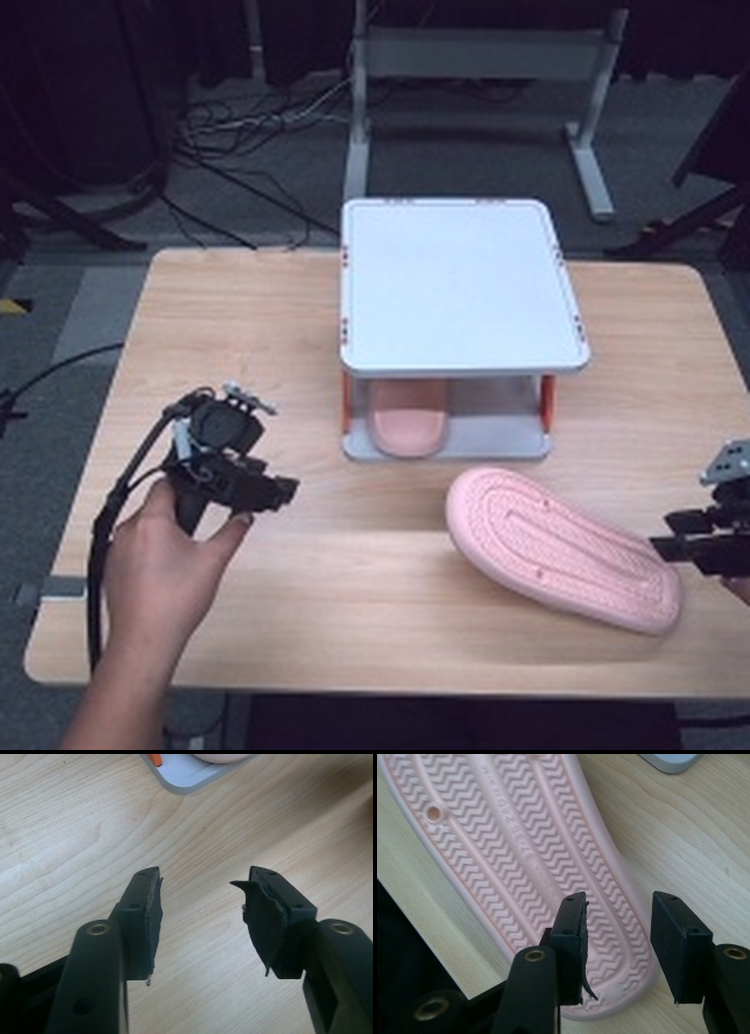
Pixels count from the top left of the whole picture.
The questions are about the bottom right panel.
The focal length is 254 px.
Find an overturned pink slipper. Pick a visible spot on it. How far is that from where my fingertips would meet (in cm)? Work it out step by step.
Where the fingertips would meet: at (617, 908), depth ≈ 11.2 cm
Overturned pink slipper: at (521, 871), depth ≈ 14.9 cm
Forward = object depth - fingertip depth = 14.9 - 11.2 = 3.7 cm
Right of the fingertips ≈ -5.4 cm
Down from the fingertips ≈ -2.0 cm
Straight-line distance = √(forward² + right² + down²) = √(3.7² + (-5.4)² + (-2.0)²) = 6.8 cm
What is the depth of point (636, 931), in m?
0.16
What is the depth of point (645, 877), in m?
0.21
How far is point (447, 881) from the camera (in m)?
0.22
